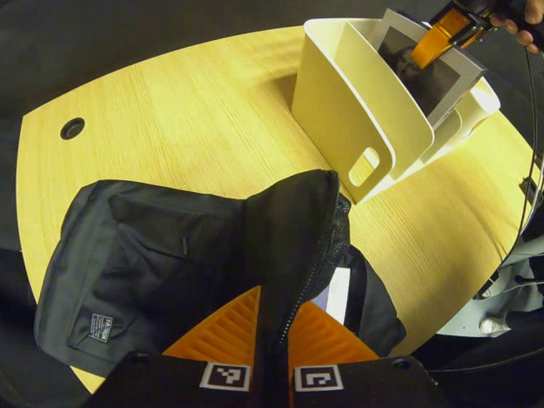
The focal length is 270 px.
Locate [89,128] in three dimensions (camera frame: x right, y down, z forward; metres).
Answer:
(-0.361, -0.165, 0.419)

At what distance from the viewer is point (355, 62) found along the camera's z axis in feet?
1.14

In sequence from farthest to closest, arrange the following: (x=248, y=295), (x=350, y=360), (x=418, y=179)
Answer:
(x=418, y=179) → (x=248, y=295) → (x=350, y=360)

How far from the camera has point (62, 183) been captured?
1.210ft

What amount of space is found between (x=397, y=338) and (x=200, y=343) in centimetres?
33.1

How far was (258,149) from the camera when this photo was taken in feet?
1.38

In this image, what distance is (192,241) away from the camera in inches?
12.28

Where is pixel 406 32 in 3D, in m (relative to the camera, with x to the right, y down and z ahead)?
(0.192, -0.271, 0.265)

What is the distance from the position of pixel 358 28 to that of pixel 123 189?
44.9 centimetres

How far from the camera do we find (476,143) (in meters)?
0.48

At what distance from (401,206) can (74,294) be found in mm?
501

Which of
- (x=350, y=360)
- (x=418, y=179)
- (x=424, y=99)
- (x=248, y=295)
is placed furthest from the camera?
(x=418, y=179)

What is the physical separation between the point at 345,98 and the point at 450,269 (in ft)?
1.16

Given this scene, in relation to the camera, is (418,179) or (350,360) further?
(418,179)

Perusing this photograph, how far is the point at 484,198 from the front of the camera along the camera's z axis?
428mm

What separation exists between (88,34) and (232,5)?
319 mm

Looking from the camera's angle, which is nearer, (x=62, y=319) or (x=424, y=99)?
(x=62, y=319)

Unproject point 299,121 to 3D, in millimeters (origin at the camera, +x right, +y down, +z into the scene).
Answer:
(49, -161, 439)

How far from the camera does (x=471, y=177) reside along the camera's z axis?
1.462 feet

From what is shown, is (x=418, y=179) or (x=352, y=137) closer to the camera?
(x=352, y=137)

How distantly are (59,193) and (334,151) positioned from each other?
1.552ft

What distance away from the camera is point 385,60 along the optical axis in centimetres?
33.2

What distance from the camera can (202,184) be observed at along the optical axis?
38.8cm
